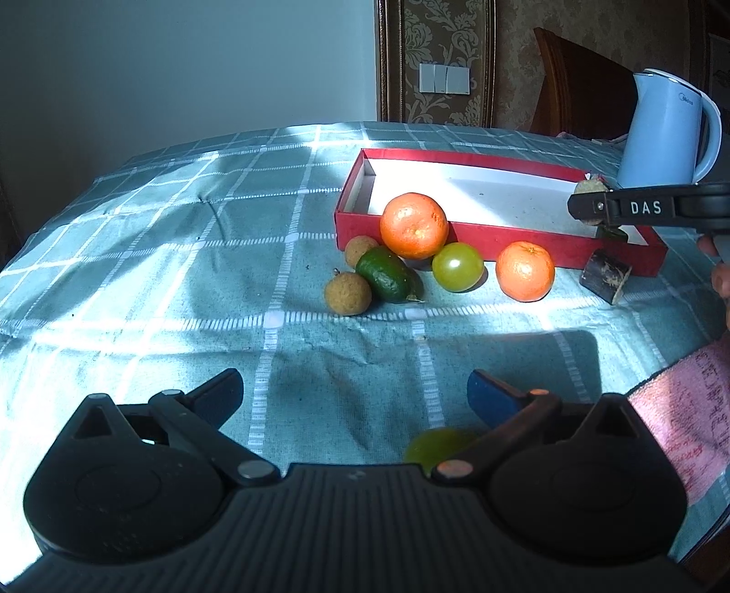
- Before I do anything, I need to know how wide the dark green fruit at pixel (388, 277) is. Report lengths in meters.
- 0.027 m.
- need width of the green tomato at pixel (457, 266)
Report lengths in meters.
- 0.034 m.
- I'd like the real length of the dark green fruit at pixel (388, 277), please. Report lengths in meters.
- 0.042 m.
- What's the camera's distance to the dark green fruit at pixel (388, 277)? Report lengths in meters.
- 0.210 m.
